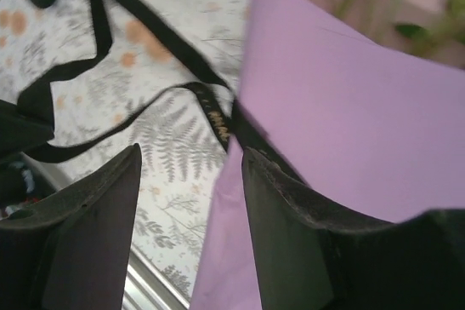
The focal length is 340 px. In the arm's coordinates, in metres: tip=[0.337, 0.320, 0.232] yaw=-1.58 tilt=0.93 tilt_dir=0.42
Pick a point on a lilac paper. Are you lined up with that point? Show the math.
Lilac paper: pixel (365, 117)
Where the gripper would land if lowered straight down: (284, 125)
Offset right in the image ~ 0.065 m
Offset up in the image ~ 0.010 m
Image right, in the arm's axes = (cos(yaw), sin(yaw)) = (cos(-1.58), sin(-1.58)) = (-0.009, -1.000)
Image up, in the arm's axes = (-sin(yaw), cos(yaw)) = (1.000, -0.009)
Move = offset right * image right + offset up * image up = 0.065 * (-0.009, -1.000) + 0.010 * (1.000, -0.009) = (0.009, -0.065) m
Goal = tip + move = (0.337, 0.320) + (0.009, -0.065) = (0.346, 0.255) m
Distance to move = sqrt(0.009**2 + (-0.065)**2) = 0.066 m
Lined up (within 0.02 m)? 0.066 >= 0.02, so no
